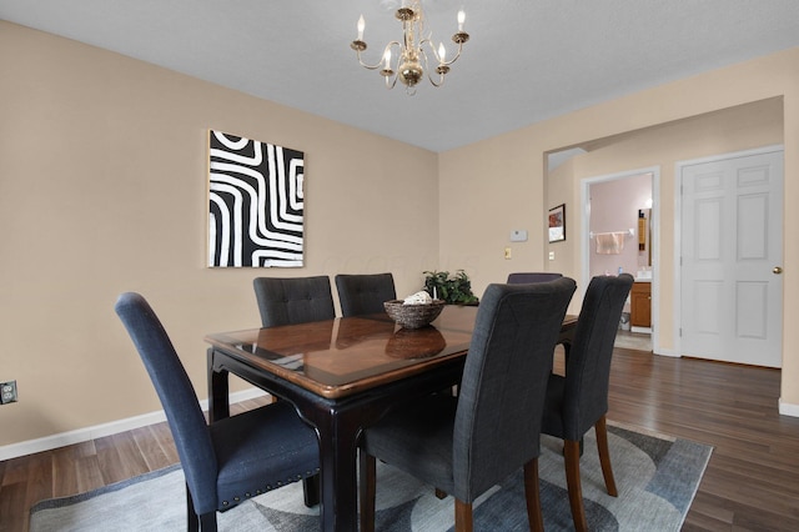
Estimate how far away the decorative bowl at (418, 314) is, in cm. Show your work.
Endpoints: (384, 306), (444, 307)
Real size ≈ 27.3 cm
Size in the image = √((444 − 384)² + (307 − 306)²) = 60 px
Focal length ≈ 390 px
Depth = focal length × real size ÷ size in the image = 390 × 27.3 ÷ 60 = 177.4 cm
